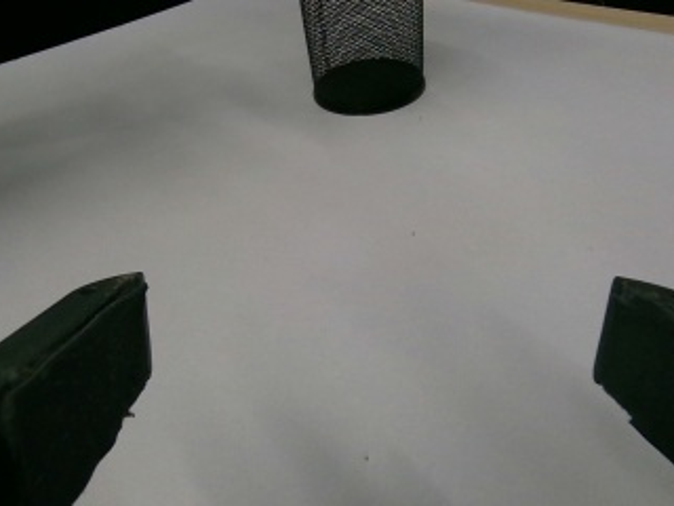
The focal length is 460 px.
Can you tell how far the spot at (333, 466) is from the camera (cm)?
15.2 cm
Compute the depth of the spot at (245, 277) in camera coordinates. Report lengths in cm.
21.9 cm
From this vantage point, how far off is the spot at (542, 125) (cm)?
27.6 cm
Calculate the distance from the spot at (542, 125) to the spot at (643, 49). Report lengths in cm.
12.4 cm
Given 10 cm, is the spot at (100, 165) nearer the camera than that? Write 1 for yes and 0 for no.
0
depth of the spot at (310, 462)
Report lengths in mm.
154 mm
